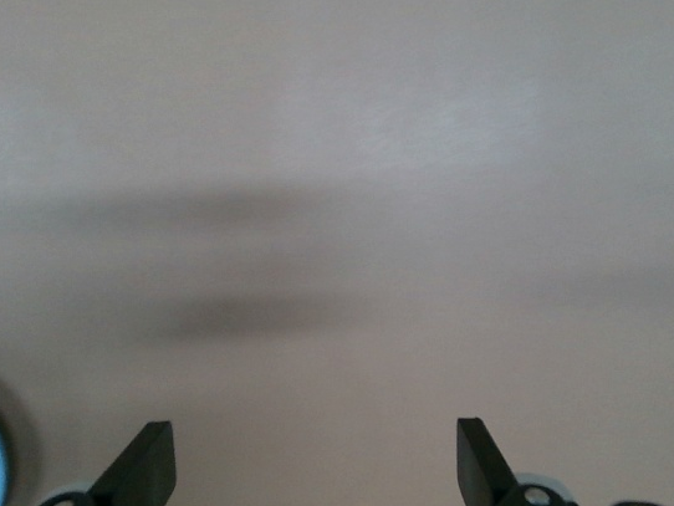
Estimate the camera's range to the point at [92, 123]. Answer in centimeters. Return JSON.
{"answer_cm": 38.9}
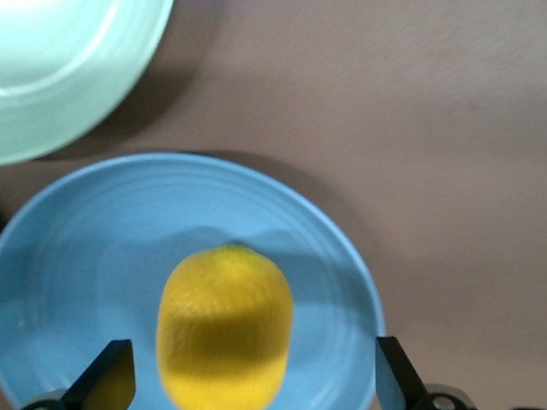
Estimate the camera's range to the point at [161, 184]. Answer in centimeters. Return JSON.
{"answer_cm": 18.8}
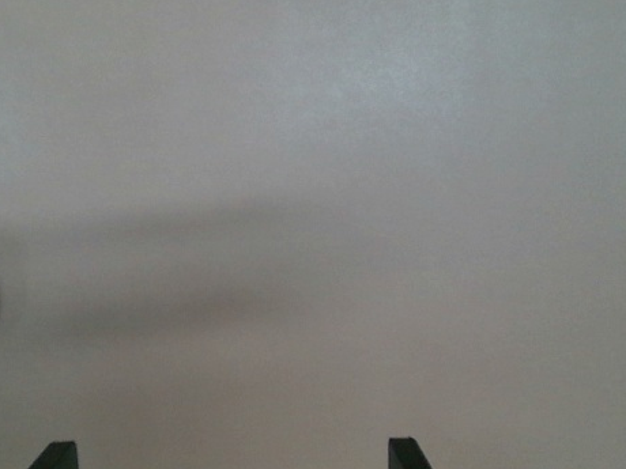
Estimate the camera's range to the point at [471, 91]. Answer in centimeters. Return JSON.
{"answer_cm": 57.6}
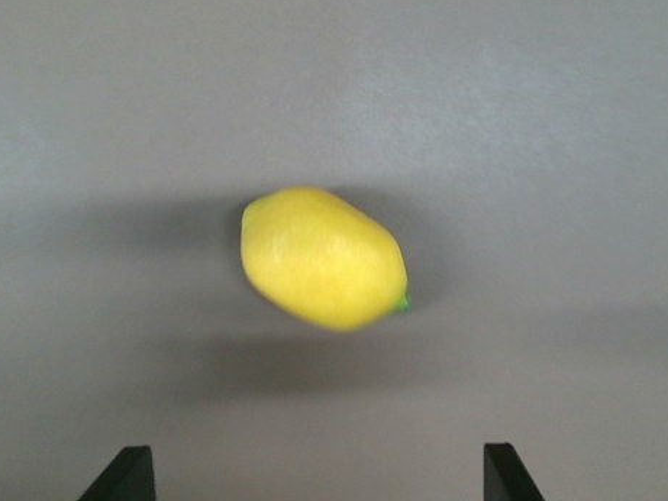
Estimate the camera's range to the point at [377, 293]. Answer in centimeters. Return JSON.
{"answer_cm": 26.6}
